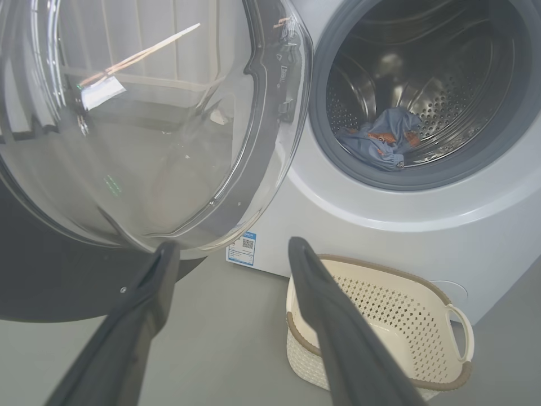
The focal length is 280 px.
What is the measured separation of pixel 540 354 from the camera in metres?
0.584

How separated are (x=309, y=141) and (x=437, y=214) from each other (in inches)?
10.20

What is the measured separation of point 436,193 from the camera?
0.504 metres

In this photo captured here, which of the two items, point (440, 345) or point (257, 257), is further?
point (257, 257)

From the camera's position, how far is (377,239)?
1.823 feet

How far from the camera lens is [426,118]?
75.9cm

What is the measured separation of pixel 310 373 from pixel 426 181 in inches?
14.40

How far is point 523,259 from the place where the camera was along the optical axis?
0.512 m

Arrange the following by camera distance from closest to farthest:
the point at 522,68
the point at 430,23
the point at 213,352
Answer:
the point at 522,68 → the point at 213,352 → the point at 430,23

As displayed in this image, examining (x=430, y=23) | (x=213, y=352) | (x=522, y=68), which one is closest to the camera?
(x=522, y=68)

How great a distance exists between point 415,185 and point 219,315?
44.3cm

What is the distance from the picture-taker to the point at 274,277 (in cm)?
68.0

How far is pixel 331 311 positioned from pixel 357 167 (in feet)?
1.529

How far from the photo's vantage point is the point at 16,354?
1.425 feet

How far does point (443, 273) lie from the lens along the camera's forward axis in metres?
0.564

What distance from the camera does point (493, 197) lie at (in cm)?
48.1

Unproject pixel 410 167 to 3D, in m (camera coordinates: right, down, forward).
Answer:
(0.248, -0.064, 0.521)

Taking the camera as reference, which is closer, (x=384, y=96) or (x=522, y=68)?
(x=522, y=68)

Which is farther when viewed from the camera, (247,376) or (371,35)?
(371,35)

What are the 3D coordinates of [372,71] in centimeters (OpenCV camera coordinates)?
(25.6, -33.2, 71.7)

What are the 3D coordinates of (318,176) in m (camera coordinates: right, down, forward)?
(0.088, -0.050, 0.530)

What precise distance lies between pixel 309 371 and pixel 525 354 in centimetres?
46.5

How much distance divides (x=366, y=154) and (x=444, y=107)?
36.0 centimetres
